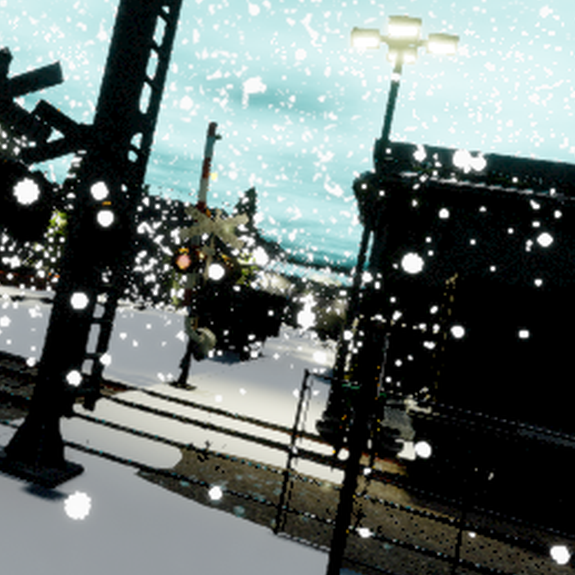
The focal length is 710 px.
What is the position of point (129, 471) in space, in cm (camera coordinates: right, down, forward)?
(-235, 265, 1034)

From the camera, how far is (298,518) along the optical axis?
33.2 ft

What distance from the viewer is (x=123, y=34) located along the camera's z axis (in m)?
9.16

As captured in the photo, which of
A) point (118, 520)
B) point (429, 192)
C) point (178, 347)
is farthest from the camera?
point (178, 347)

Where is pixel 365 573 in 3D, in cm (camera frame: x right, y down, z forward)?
(77, 331, 911)

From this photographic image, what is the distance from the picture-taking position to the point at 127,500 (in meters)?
9.05

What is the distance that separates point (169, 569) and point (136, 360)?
18.9 meters

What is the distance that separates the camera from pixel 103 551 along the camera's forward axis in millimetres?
7231

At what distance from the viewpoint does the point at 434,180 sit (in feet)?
101

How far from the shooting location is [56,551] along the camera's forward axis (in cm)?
689

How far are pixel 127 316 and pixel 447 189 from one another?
26872 mm

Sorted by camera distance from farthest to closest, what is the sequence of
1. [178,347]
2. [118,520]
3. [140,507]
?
[178,347]
[140,507]
[118,520]

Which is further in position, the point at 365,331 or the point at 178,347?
the point at 178,347

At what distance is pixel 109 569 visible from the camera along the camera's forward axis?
22.5 feet

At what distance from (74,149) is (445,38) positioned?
11.6 m

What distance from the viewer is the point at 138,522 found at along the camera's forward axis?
8.39 m

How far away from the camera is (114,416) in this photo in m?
13.9

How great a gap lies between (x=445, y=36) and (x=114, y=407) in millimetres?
11513

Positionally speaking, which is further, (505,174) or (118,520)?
(505,174)

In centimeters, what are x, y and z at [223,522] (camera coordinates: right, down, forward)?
(-90, 293, 930)

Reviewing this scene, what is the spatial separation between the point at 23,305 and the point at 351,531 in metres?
32.6

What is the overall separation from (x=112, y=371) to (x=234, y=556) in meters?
14.1

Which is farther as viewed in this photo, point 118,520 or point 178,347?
point 178,347
